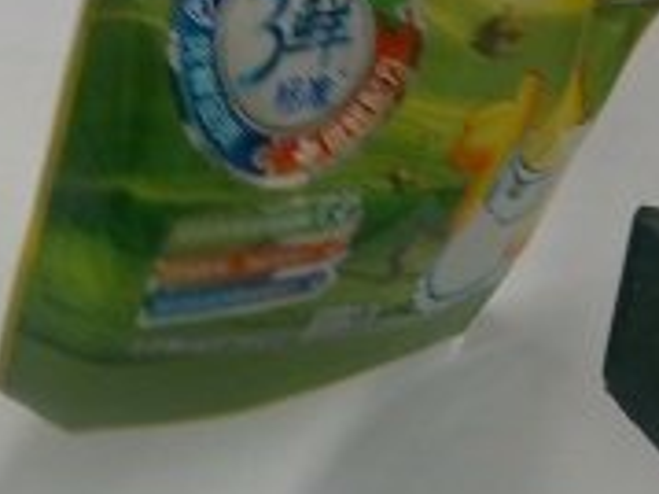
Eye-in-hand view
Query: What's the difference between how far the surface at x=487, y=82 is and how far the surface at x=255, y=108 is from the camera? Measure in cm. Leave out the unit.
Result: 2.2
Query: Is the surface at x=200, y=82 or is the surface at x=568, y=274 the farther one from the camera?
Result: surface at x=568, y=274
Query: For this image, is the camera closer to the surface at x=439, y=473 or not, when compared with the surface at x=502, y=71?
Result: no
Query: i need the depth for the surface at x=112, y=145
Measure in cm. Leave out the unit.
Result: 11.9
